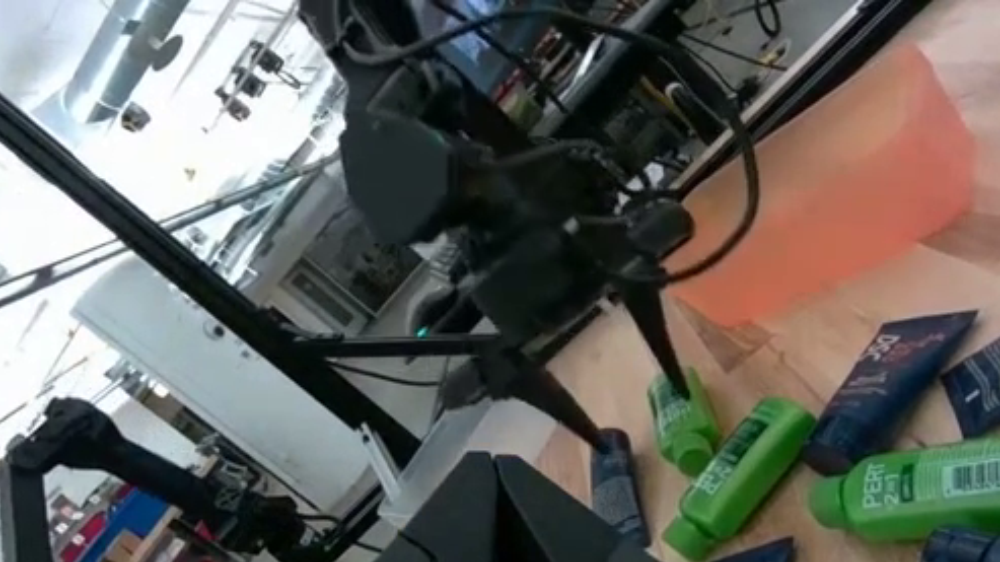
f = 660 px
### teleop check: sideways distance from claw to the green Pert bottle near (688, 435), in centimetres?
Right by 14.7 cm

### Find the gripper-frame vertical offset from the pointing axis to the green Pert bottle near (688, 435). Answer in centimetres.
Down by 12.5 cm

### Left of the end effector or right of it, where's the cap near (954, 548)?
Right

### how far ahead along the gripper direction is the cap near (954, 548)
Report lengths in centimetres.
9.1 cm

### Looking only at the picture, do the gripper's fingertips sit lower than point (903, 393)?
Yes

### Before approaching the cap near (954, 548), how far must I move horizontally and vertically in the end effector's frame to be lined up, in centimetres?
Right by 16.9 cm / down by 8.1 cm

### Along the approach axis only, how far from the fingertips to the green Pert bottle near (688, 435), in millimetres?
266 mm

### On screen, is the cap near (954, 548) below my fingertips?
Yes

